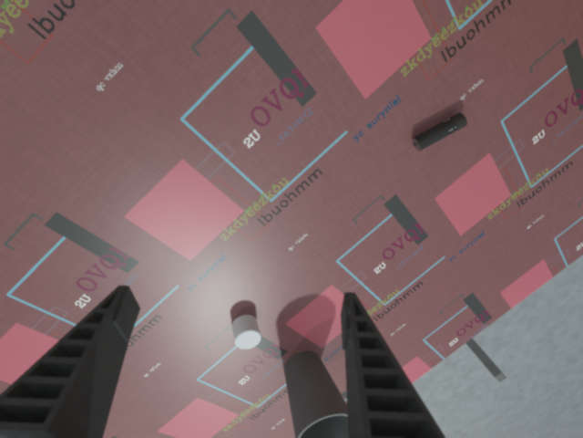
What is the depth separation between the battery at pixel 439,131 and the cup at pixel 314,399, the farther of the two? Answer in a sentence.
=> It's 6.1 cm farther away.
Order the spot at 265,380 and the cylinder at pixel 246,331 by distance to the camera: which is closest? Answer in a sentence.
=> The cylinder at pixel 246,331 is the nearer one.
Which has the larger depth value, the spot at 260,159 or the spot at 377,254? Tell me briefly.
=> The spot at 377,254, I'd say.
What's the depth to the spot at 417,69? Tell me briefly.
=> Close to 33.0 cm.
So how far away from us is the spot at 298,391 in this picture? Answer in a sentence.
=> The camera is 43.1 cm from the spot at 298,391.
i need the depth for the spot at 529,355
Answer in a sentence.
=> The camera is 202.1 cm from the spot at 529,355.
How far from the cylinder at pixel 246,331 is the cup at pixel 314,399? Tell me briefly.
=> Best guess: 10.7 cm.
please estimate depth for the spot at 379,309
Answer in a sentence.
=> It's roughly 47.6 cm from the lens.
